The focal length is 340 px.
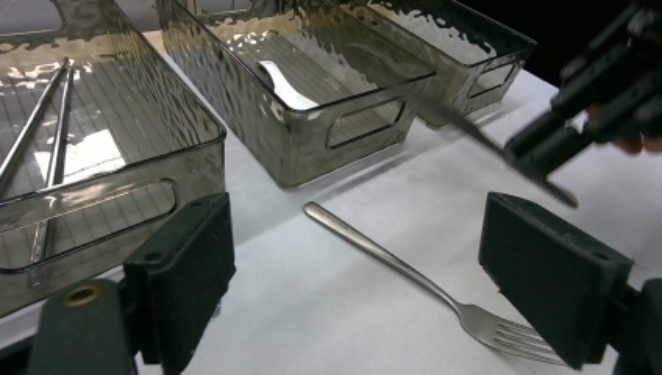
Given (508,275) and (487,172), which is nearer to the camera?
(508,275)

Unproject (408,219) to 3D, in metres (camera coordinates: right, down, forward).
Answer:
(0.063, 0.026, 0.276)

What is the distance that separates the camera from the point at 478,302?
0.774 feet

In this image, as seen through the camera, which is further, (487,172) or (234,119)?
(487,172)

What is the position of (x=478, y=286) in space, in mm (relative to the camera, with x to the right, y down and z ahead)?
(107, 72, 244)

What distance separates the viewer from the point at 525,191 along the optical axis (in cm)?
32.9

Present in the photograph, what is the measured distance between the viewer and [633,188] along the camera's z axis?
1.204 ft

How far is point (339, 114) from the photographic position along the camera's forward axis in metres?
0.242

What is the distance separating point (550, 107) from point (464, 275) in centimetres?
13.2

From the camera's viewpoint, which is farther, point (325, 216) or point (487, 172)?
point (487, 172)

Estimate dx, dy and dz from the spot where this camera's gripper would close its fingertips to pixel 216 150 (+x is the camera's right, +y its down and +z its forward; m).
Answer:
(-0.074, -0.028, 0.077)

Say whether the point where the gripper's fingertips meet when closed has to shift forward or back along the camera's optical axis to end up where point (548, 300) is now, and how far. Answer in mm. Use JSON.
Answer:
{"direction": "back", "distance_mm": 38}

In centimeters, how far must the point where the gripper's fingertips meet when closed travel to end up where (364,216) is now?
15.8

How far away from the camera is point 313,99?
365mm

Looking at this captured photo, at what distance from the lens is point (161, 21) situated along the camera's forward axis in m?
0.353

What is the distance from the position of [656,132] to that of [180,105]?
287 mm

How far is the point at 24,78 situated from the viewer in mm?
305

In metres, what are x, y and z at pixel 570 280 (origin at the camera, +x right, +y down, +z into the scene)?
(0.050, 0.019, 0.070)

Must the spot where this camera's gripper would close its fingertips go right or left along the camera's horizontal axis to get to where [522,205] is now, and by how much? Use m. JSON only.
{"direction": "right", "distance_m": 0.040}

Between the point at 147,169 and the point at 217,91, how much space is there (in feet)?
0.503

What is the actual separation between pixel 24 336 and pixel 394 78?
1.069ft

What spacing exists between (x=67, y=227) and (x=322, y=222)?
167 millimetres

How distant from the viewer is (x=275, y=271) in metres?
0.224

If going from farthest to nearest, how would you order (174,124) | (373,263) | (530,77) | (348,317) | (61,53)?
(530,77), (61,53), (174,124), (373,263), (348,317)

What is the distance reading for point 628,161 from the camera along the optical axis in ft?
1.328

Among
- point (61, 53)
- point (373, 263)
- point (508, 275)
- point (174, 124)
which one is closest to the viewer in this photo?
point (508, 275)

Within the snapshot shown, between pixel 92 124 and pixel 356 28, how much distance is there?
259 millimetres
